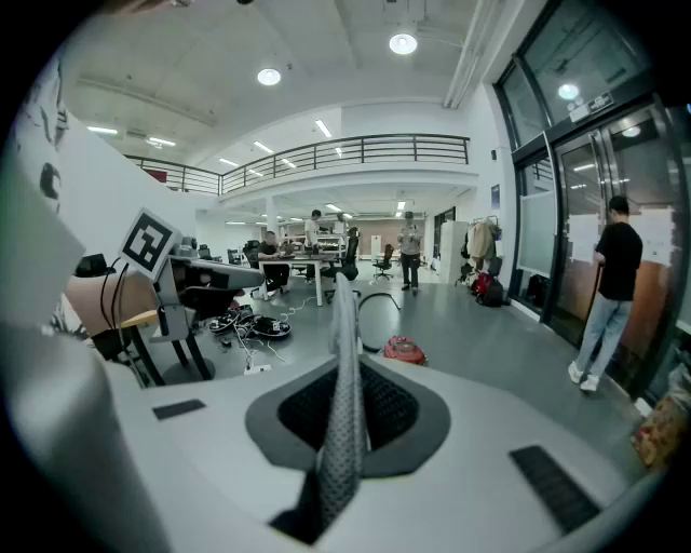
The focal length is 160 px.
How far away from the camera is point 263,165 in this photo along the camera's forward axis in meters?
4.316

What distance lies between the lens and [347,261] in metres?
2.607

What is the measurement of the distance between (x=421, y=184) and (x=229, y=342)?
185.12 inches

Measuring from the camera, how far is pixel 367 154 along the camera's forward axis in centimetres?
363.8

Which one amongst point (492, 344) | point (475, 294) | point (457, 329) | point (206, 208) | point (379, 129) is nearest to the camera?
point (492, 344)

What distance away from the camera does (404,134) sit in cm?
322.5

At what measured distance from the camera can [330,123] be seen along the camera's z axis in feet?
16.103

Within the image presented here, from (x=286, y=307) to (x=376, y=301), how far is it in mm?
1492

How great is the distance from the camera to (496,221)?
2276 mm

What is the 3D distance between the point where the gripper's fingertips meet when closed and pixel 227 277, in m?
0.172

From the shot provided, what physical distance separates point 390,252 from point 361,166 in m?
2.737

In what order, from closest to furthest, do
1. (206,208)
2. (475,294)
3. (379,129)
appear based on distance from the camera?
(475,294) < (379,129) < (206,208)

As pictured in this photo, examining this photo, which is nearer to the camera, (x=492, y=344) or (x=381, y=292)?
(x=492, y=344)

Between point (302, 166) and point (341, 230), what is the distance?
87.53 inches

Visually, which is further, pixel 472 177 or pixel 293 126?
pixel 293 126

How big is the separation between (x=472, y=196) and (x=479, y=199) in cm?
45.4

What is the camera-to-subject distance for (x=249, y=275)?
200mm

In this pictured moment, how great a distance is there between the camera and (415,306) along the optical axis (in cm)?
250.1

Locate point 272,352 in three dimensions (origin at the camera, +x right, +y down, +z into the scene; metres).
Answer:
(-0.782, 0.778, 1.431)

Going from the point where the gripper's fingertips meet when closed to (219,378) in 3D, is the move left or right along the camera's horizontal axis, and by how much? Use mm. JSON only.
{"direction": "left", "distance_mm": 1099}

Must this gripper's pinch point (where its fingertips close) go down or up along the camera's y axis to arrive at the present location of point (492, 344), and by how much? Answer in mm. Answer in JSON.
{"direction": "down", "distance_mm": 717}

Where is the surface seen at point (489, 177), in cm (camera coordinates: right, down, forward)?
(280.0, -196.2, 240.9)

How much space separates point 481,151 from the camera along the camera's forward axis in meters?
2.484

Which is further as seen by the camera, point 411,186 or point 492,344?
point 411,186

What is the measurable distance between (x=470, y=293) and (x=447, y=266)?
1261mm

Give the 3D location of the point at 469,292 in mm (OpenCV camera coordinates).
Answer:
(2563, 389, 3090)

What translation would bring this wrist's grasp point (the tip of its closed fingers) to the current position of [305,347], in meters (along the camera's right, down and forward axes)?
(-0.466, 0.690, 1.435)
